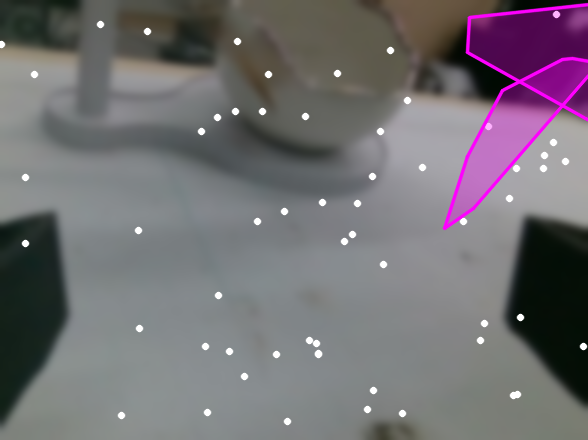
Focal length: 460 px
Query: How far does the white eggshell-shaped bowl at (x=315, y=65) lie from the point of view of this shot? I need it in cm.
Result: 36.8
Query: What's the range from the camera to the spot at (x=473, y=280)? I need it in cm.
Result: 28.7
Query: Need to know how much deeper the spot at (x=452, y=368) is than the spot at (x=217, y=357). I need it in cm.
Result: 4.0
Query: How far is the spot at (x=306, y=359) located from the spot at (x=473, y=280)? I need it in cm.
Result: 13.6
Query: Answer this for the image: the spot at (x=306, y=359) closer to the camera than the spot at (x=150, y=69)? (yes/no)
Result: yes
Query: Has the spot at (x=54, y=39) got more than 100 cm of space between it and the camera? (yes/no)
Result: yes
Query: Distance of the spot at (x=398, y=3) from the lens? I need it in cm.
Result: 302.6
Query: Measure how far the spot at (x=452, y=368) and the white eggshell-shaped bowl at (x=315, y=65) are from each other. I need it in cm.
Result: 24.6
